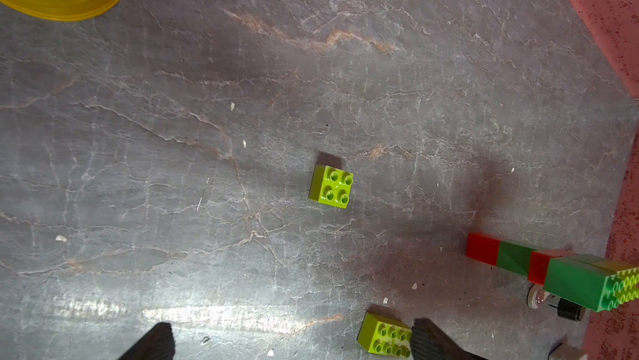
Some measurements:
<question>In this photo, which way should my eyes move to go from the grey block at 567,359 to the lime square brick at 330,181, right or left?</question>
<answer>left</answer>
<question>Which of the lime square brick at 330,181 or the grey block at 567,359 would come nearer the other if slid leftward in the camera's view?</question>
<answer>the grey block</answer>
